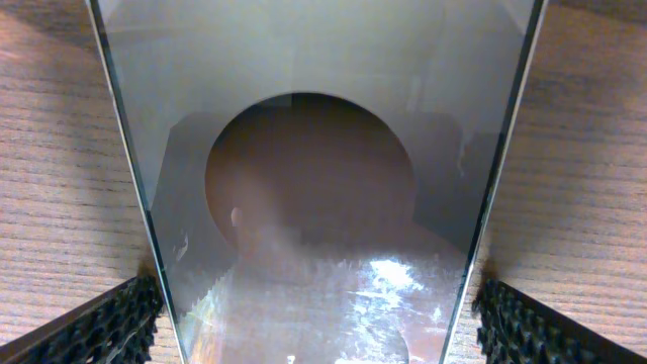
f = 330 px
Is the phone positioned less than 3 centimetres from the arm's fingertips? Write 1 for yes and 0 for no. Answer: 0
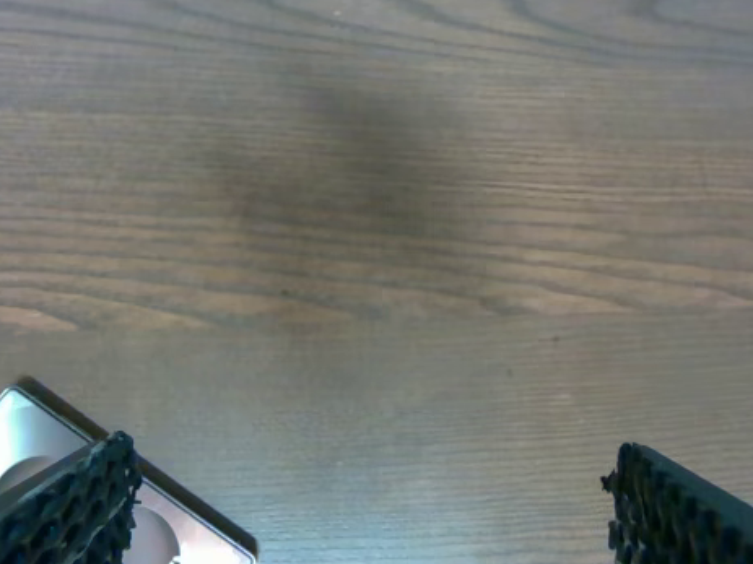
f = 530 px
Is the phone positioned less than 16 centimetres from the arm's fingertips? Write 1 for yes and 0 for no. Answer: 0
